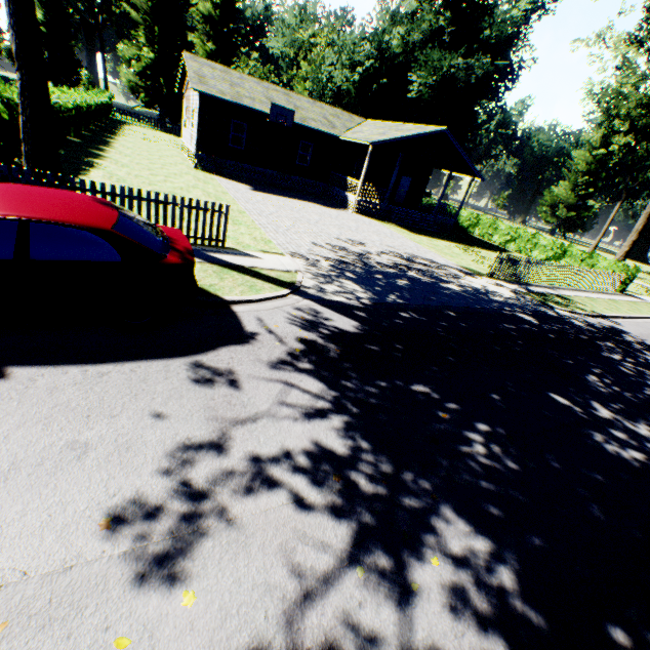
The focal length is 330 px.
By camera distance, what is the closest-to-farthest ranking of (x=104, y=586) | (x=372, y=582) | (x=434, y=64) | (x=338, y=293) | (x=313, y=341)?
(x=104, y=586)
(x=372, y=582)
(x=313, y=341)
(x=338, y=293)
(x=434, y=64)

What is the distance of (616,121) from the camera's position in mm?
39250

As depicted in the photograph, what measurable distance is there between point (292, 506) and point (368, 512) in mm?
835

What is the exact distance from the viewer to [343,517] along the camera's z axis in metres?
3.43

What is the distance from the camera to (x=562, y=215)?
221 feet

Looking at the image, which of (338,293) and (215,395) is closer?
(215,395)

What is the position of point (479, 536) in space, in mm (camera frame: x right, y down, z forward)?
(1711, 2348, 3626)

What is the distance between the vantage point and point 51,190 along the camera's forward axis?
16.5ft

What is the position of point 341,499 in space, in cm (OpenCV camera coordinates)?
(19, 192, 360)

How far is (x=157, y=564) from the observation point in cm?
267

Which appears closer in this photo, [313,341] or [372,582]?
[372,582]

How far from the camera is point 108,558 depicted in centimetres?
263

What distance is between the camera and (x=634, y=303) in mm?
19698

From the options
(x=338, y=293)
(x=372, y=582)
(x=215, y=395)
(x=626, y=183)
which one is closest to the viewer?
(x=372, y=582)

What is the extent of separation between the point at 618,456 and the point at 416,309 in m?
5.27

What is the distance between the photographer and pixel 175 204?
28.3 ft

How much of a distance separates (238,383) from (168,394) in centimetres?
93

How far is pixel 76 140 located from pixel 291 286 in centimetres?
2118

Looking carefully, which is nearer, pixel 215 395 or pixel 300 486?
pixel 300 486

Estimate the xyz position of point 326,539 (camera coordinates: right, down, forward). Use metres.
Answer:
(0.01, 2.09, 3.18)

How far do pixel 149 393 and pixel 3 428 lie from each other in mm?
1349

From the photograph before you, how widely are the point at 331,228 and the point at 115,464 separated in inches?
594

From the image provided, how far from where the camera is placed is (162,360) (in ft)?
15.9
